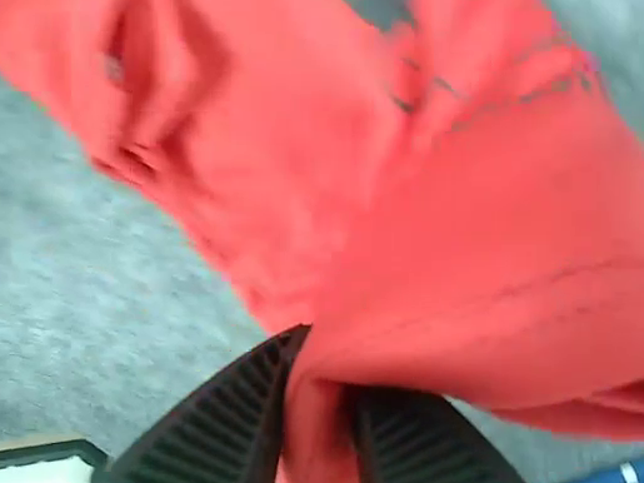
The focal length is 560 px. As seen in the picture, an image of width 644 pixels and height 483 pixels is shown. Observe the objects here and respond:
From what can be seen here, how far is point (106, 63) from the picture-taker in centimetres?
18.4

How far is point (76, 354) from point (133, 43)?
0.133 m

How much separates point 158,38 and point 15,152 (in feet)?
0.239

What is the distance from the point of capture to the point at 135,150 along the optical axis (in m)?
0.191

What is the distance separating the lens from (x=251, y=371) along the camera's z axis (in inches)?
4.52

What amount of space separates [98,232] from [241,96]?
0.081 metres

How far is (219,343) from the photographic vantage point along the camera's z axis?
238 mm

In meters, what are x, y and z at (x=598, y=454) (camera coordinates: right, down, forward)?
(0.127, 0.098, 0.250)

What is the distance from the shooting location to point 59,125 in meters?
0.206

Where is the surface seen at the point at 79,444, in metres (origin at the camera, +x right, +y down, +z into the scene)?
(-0.109, 0.092, 0.264)

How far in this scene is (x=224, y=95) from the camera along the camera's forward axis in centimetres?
18.5

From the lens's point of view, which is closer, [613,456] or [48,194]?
[48,194]

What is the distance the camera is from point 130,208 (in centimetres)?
21.7

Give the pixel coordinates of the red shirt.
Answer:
[427, 202]

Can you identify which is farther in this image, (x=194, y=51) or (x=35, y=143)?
(x=35, y=143)

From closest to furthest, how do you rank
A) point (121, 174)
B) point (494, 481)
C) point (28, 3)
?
point (494, 481) → point (28, 3) → point (121, 174)

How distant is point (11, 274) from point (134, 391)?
0.068 metres

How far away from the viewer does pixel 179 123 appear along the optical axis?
18.9 cm
